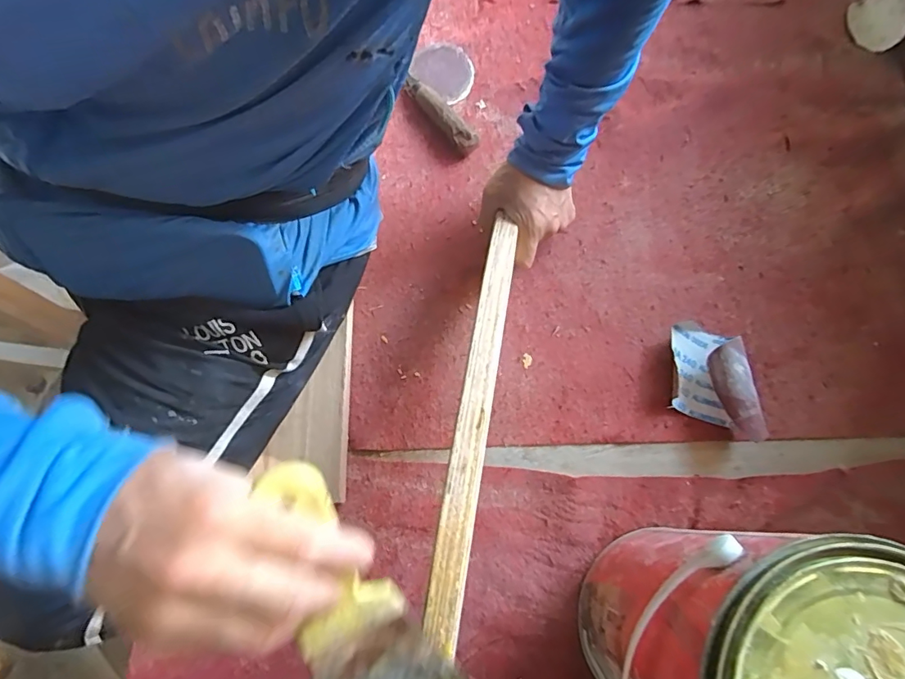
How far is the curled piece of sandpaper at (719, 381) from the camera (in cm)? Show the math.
Edge pixels: (737, 336), (737, 440)
Actual size ≈ 10.9 cm
Apparent size = 440 − 336 = 104 px
Focal length ≈ 480 px
Depth = focal length × actual size / apparent size = 480 × 10.9 / 104 = 50.3 cm
